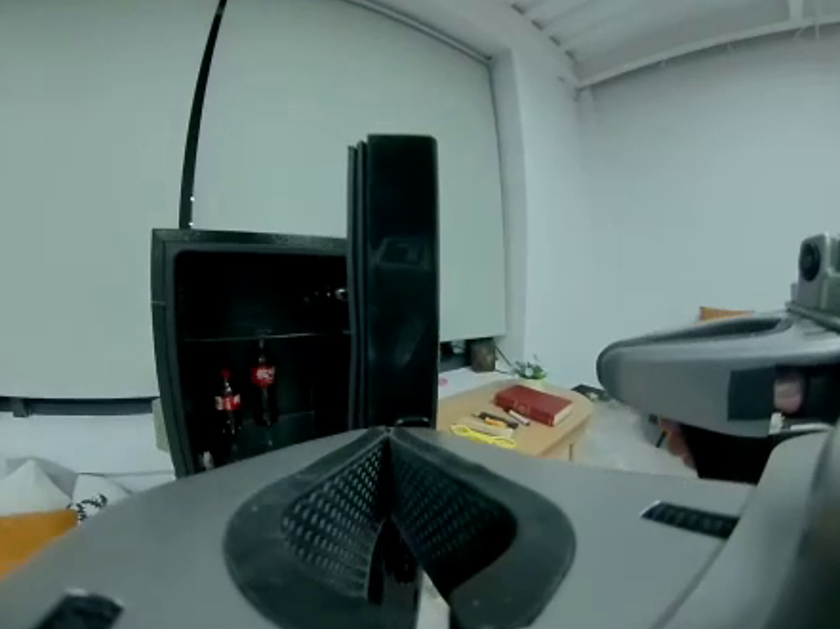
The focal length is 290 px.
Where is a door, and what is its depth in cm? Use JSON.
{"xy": [395, 279], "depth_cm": 13.3}
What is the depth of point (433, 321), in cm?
13.3
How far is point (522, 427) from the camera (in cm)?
88.8
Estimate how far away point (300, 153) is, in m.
1.167
